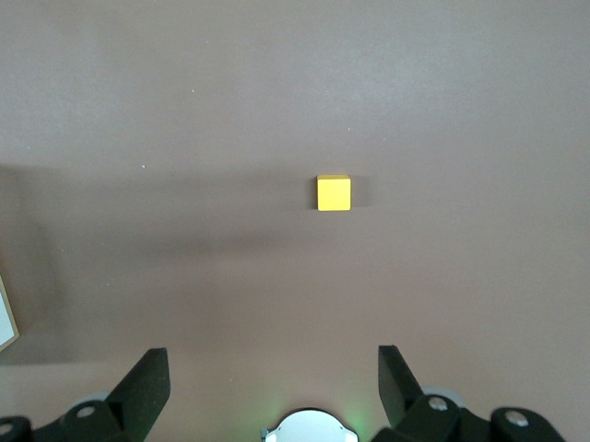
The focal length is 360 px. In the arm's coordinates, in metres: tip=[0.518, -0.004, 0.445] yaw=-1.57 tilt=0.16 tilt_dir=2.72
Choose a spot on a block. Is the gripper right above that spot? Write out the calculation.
Block: pixel (334, 191)
Going straight down, the gripper lands at: (305, 187)
Error right in the image ≈ 0.045 m
Error up in the image ≈ 0.001 m
Image right, in the arm's axes = (cos(yaw), sin(yaw)) = (cos(-1.57), sin(-1.57)) = (0.001, -1.000)
Image up, in the arm's axes = (-sin(yaw), cos(yaw)) = (1.000, 0.001)
Move = error right × image right + error up × image up = 0.045 × (0.001, -1.000) + 0.001 × (1.000, 0.001) = (0.001, -0.045) m
New position = tip + move = (0.518, -0.004) + (0.001, -0.045) = (0.519, -0.049) m
Distance to move = √(0.001² + (-0.045)²) = 0.045 m
Lined up (within 0.02 m)? 0.045 ≥ 0.02, so no
